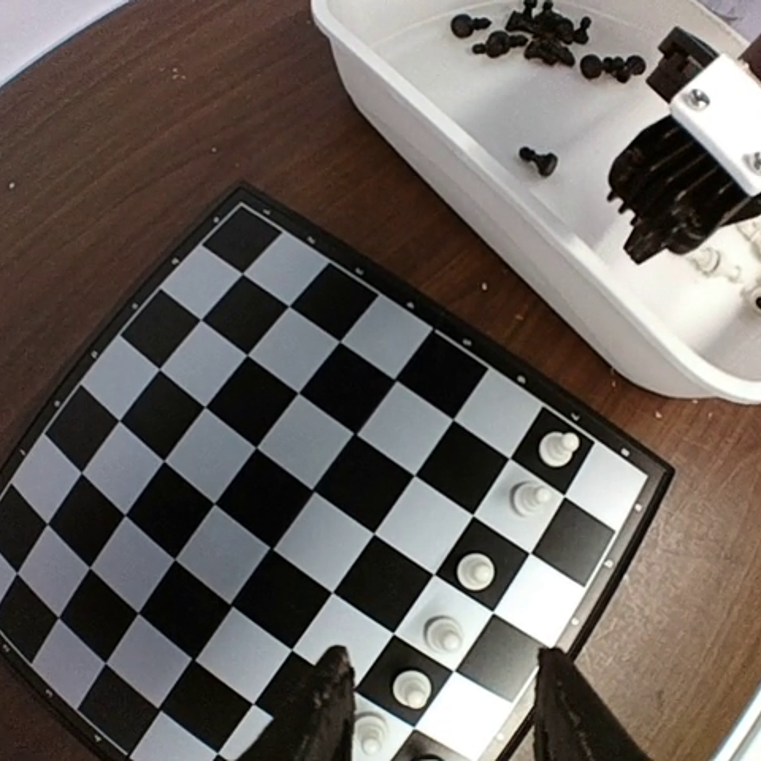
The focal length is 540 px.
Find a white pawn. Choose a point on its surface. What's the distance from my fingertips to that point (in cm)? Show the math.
Where the fingertips would meet: at (446, 673), depth ≈ 9.3 cm
White pawn: at (530, 498), depth ≈ 22.7 cm
Ahead = object depth - fingertip depth = 22.7 - 9.3 = 13.4 cm
Right of the fingertips ≈ 3.8 cm
Down from the fingertips ≈ -0.9 cm
Distance = sqrt(ahead^2 + right^2 + down^2) = sqrt(13.4^2 + 3.8^2 + (-0.9)^2) = 14.0 cm
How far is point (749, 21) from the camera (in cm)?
41.6
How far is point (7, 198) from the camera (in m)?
0.263
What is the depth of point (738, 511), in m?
0.269
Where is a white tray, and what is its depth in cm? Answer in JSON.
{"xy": [734, 347], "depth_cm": 28.7}
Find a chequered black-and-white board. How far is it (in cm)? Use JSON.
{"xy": [256, 484], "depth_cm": 22.3}
